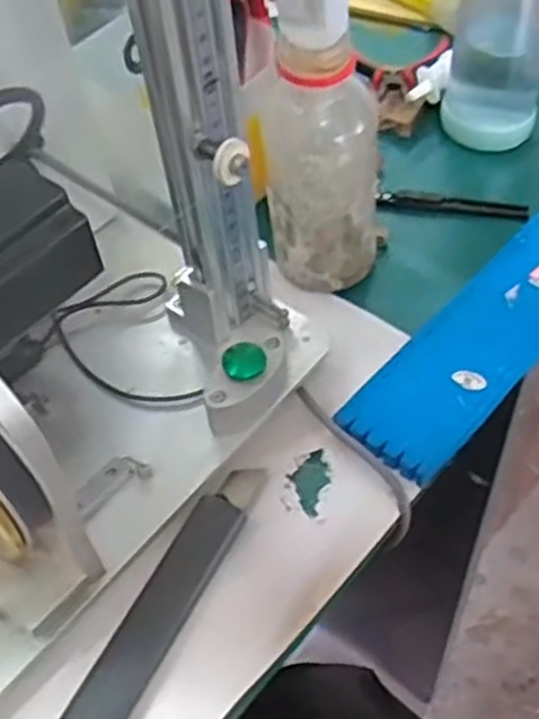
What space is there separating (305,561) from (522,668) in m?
0.80

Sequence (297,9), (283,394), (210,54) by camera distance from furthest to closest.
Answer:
1. (283,394)
2. (297,9)
3. (210,54)

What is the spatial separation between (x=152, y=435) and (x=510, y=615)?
0.85 meters

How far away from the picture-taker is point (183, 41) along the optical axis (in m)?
0.37

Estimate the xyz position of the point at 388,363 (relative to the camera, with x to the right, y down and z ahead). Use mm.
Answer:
(70, 3, 493)

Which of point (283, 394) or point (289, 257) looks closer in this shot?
point (283, 394)

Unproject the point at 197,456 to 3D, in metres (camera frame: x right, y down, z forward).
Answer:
(-0.038, 0.053, 0.451)

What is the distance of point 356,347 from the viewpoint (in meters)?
0.50

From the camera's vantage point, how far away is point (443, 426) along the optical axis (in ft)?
1.51

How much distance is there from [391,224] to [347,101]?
129 millimetres

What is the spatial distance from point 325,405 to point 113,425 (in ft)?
0.39

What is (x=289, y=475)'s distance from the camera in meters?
0.46

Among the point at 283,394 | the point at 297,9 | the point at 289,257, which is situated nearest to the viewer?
the point at 297,9

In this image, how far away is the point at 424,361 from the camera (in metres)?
0.49

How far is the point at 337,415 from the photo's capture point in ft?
1.54

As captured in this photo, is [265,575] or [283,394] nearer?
[265,575]

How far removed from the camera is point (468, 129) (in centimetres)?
62.6

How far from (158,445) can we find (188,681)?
5.08 inches

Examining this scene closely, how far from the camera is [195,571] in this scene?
1.373 ft

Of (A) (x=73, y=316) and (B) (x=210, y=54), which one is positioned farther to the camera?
(A) (x=73, y=316)

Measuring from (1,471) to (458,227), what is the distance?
0.39 meters

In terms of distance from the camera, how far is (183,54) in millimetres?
370

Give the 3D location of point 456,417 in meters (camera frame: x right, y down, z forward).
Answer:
(0.105, 0.033, 0.464)
